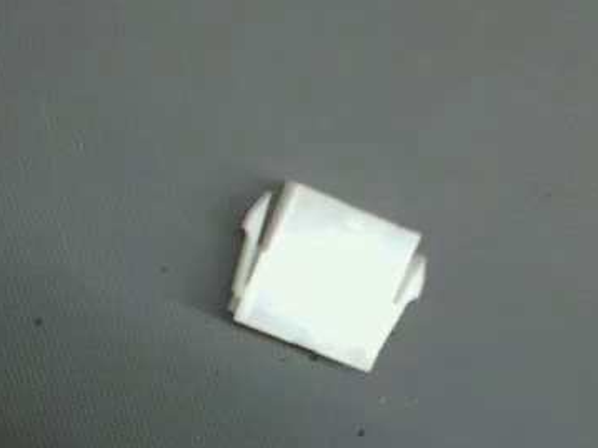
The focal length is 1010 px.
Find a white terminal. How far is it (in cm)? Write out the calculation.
Location: (328, 273)
Endpoints: (244, 243), (406, 308)
Size in the image = sqrt((406 - 244)**2 + (308 - 243)**2) = 175 px
Physical size ~ 3.0 cm
Distance = focal length * physical size / size in the image = 1010 * 3.0 / 175 = 17.3 cm
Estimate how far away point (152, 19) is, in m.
0.16
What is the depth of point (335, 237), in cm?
16.6
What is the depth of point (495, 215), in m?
0.18
